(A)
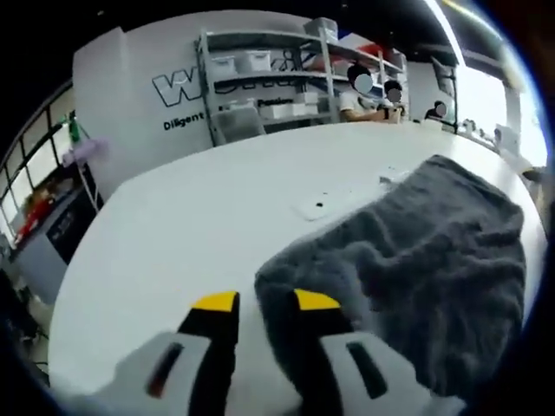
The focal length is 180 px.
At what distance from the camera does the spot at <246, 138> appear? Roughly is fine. About 1.25 m.
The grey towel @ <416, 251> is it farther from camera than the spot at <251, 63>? No.
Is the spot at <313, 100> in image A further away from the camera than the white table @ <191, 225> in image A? Yes.
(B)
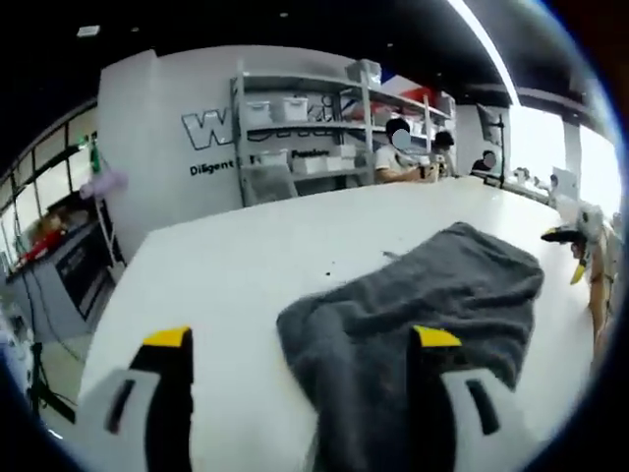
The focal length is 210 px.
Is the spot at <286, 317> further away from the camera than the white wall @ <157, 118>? No.
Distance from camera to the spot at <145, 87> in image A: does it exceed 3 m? No.
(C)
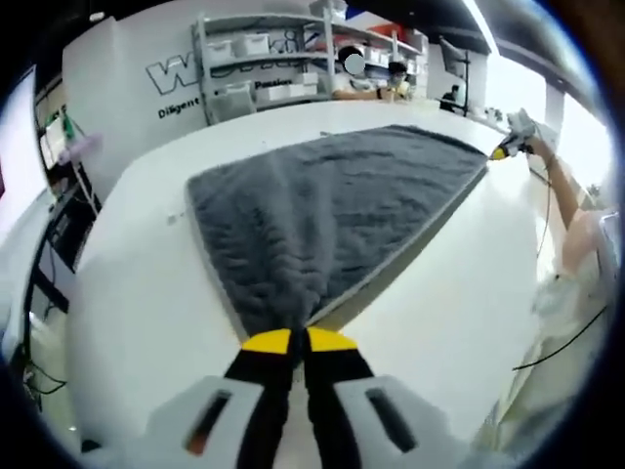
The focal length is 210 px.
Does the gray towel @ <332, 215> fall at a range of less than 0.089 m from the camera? No.
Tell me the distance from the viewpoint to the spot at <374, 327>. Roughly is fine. About 0.14 m.
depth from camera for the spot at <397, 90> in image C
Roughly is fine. About 1.11 m.
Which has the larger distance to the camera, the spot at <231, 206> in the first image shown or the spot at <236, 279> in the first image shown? The spot at <231, 206> in the first image shown.
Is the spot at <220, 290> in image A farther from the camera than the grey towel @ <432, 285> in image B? No.
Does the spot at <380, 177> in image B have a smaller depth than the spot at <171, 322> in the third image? No.
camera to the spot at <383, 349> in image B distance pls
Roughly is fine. About 0.20 m.
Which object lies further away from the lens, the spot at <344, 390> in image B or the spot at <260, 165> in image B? The spot at <260, 165> in image B.
